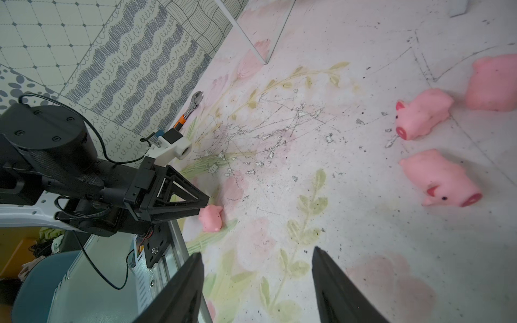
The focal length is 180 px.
the pink pig @ <437, 175> forward separation from fingertips along the gripper's pointing direction (centimeters) = 5.3
horizontal and vertical end effector correction for the pink pig @ <437, 175> (centimeters; positive means left and down) = (-13.4, -1.7)
